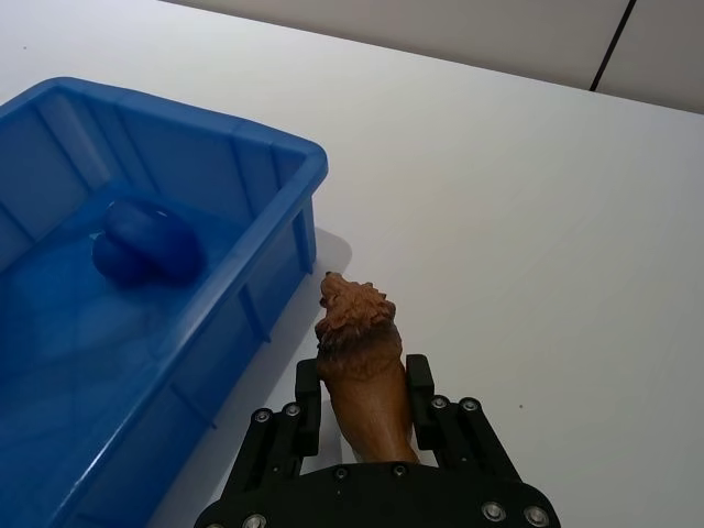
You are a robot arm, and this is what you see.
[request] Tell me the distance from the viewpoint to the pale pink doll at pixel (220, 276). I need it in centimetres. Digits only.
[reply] Pale pink doll not found
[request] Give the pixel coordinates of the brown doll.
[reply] (354, 323)
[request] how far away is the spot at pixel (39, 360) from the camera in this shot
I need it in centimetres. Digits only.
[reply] 21.1
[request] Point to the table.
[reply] (528, 219)
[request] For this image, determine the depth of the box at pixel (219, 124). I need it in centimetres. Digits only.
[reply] 21.2
